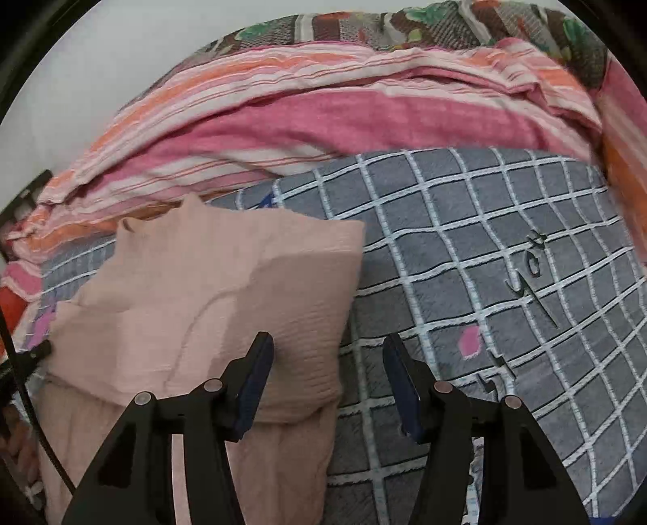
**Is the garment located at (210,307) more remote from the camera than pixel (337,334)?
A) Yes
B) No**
A

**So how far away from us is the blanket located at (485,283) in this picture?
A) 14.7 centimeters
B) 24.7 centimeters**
A

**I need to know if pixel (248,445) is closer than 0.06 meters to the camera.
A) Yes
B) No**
B

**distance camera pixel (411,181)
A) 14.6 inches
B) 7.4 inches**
B

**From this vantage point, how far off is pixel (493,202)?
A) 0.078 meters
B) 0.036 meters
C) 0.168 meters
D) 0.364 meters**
C

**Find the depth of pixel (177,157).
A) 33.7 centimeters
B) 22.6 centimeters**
B

